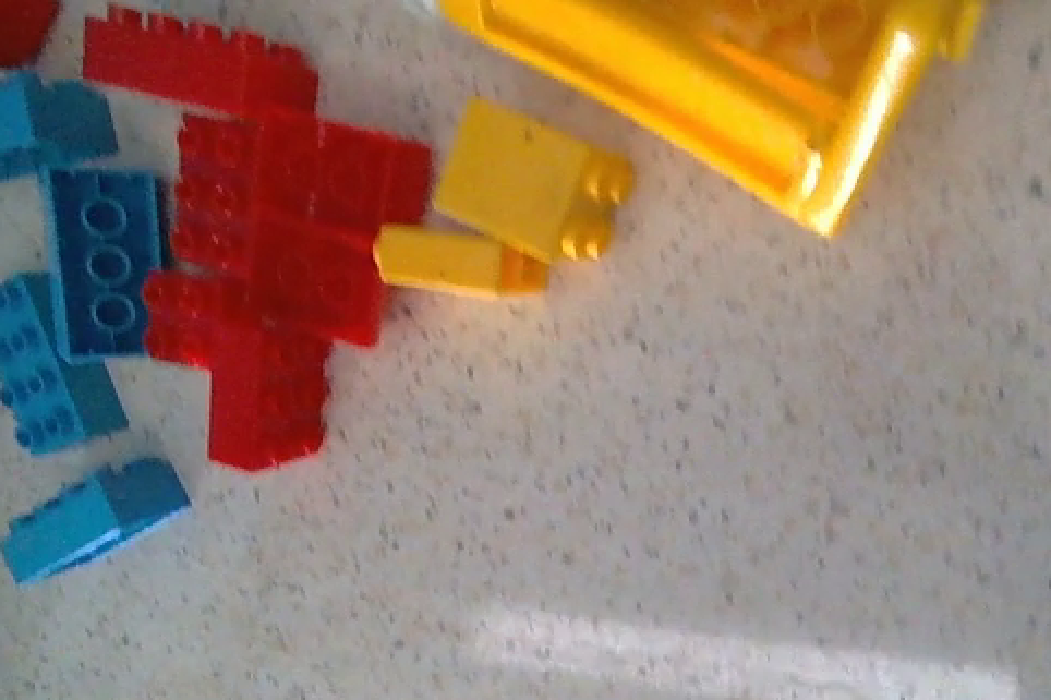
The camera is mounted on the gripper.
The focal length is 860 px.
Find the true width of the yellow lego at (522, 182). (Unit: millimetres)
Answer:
~32 millimetres
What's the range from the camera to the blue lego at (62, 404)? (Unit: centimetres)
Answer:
~31.2 centimetres
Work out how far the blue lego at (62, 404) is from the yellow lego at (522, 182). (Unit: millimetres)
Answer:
~209 millimetres
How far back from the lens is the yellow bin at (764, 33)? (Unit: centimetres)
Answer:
~20.8 centimetres
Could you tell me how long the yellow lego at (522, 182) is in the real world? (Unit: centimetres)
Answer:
~4.8 centimetres
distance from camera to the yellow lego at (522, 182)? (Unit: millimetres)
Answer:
~226 millimetres
